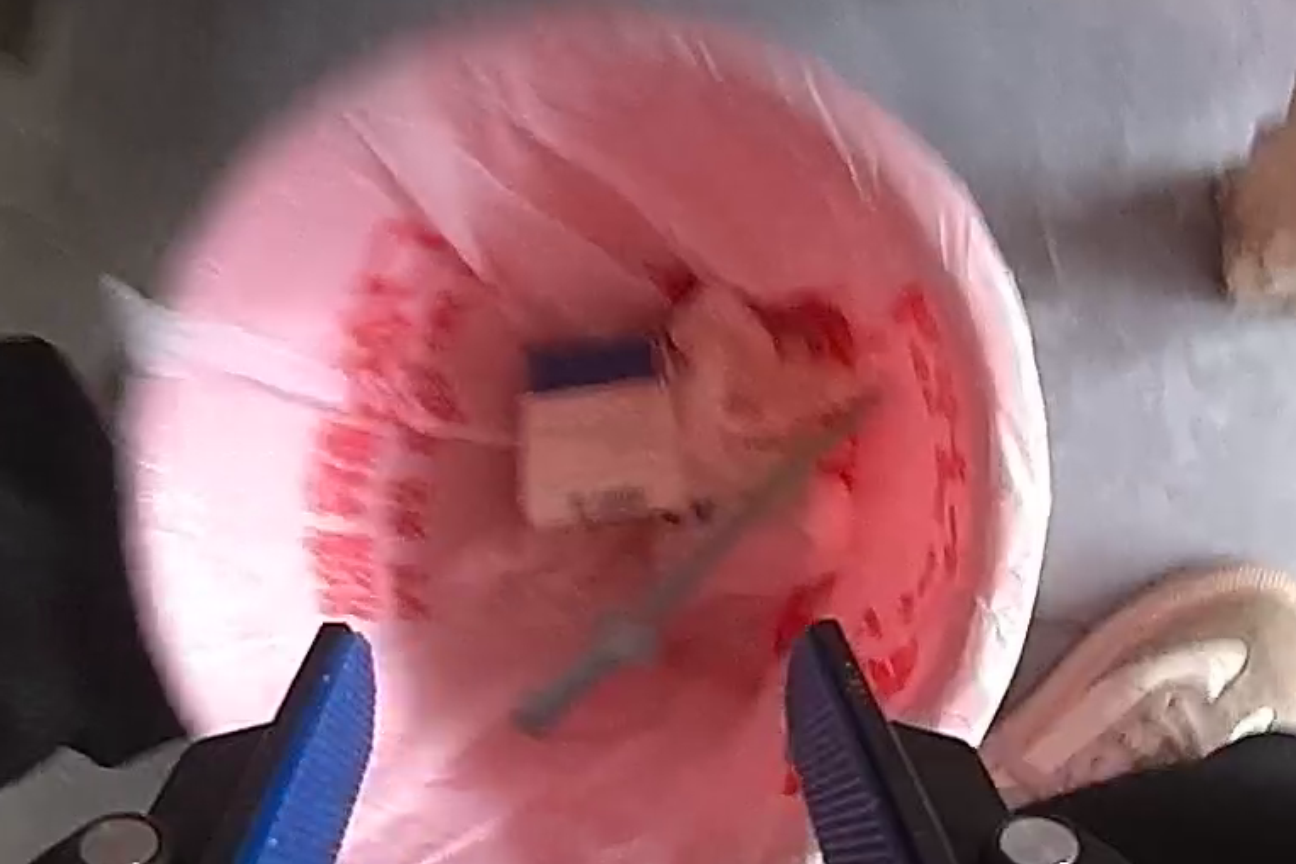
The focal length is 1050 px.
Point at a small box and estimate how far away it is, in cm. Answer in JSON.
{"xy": [602, 445], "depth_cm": 42.0}
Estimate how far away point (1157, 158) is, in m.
0.461
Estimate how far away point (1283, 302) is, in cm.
41.5
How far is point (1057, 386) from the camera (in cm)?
47.0
